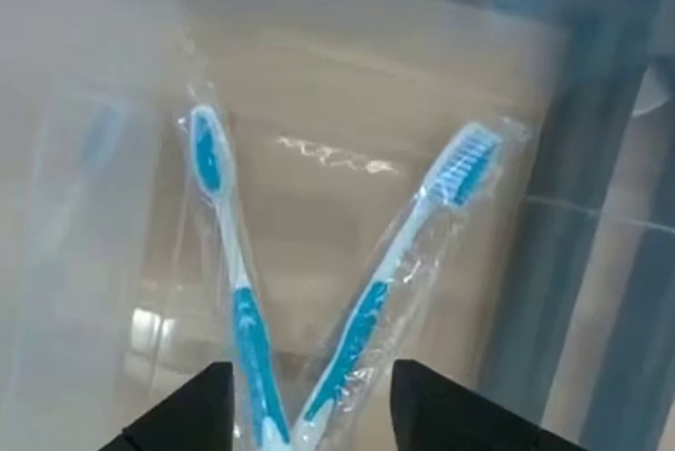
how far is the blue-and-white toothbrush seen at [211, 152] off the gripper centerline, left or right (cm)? Left 3.2 cm
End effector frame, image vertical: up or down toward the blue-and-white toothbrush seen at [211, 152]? Up
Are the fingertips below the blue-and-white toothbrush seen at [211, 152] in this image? Yes
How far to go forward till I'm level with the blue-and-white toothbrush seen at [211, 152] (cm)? ~10.6 cm
